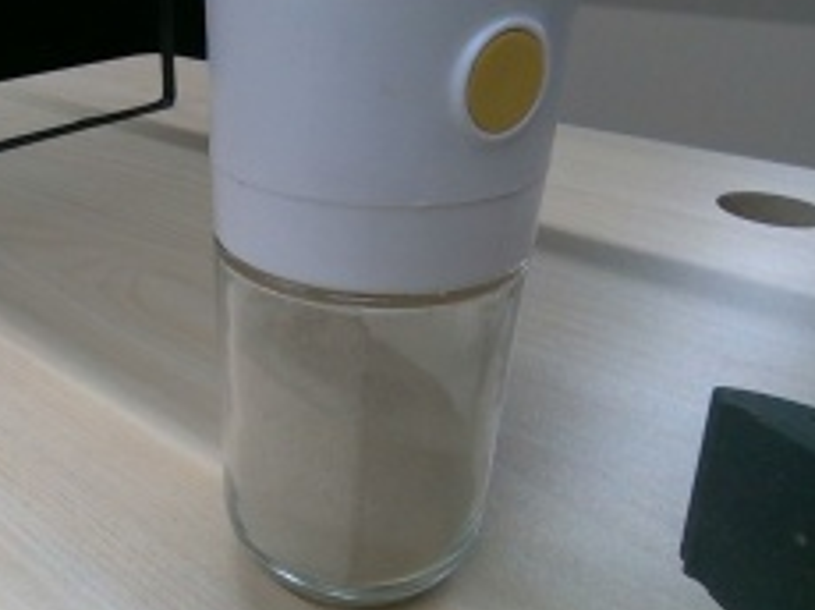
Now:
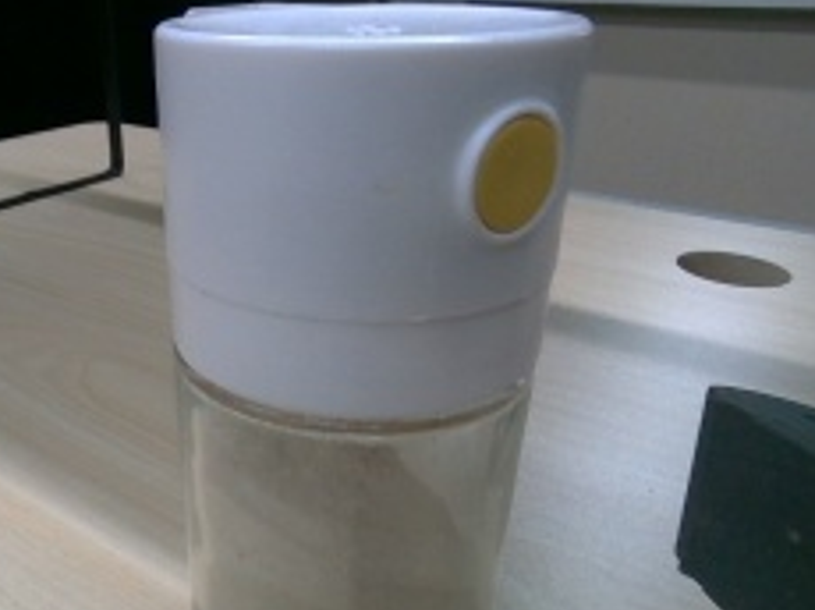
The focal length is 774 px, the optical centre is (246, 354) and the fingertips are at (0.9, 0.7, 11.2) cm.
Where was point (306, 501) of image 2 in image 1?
[321, 367]
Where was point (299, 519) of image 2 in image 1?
[315, 383]
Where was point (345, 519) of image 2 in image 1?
[354, 383]
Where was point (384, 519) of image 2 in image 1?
[389, 384]
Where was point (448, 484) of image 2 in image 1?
[447, 354]
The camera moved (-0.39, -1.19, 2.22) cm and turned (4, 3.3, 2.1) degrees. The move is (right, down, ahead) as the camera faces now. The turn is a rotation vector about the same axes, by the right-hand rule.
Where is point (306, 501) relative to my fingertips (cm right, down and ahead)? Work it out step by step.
Same point in image 1: (321, 367)
Lens distortion: small
With the camera's turn undone = (321, 367) rotated by (-4, -3.3, -2.1) degrees = (278, 419)
Disparity in y = 419 - 501 = -82 px
Pixels from centre = 419 - 354 = 65 px
Depth = (focal length · move down - pixels from centre · move ahead) / disparity = (774 · (-1.19) - 65 · 2.22) / (-82) = (-921.06 - 144.3) / (-82) = -1065.36 / (-82) = 13.0 cm
Right of the camera = (x - centre x) · depth / focal length = (306 - 246) · 13.0 / 774 = 1.0 cm
Down from the camera = (y - centre y) · depth / focal length = (501 - 354) · 13.0 / 774 = 2.5 cm
Offset = (right, down, depth) - fingertips = (1.0, 2.5, 13.0) - (0.9, 0.7, 11.2) = (0.1, 1.8, 1.8) cm
If I closed now, would that point be between the fingertips? no
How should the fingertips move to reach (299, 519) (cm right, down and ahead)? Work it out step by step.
Same point in image 1: (315, 383)
Lens distortion: small
With the camera's turn undone = (315, 383) rotated by (-4, -3.3, -2.1) degrees = (272, 435)
Disparity in y = 435 - 519 = -84 px
Pixels from centre = 435 - 354 = 81 px
Depth = (focal length · move down - pixels from centre · move ahead) / disparity = (774 · (-1.19) - 81 · 2.22) / (-84) = (-921.06 - 179.82) / (-84) = -1100.88 / (-84) = 13.1 cm
Right of the camera = (x - centre x) · depth / focal length = (299 - 246) · 13.1 / 774 = 0.9 cm
Down from the camera = (y - centre y) · depth / focal length = (519 - 354) · 13.1 / 774 = 2.8 cm
Offset = (right, down, depth) - fingertips = (0.9, 2.8, 13.1) - (0.9, 0.7, 11.2) = (0.0, 2.1, 1.9) cm
If I closed now, would that point be between the fingertips? no
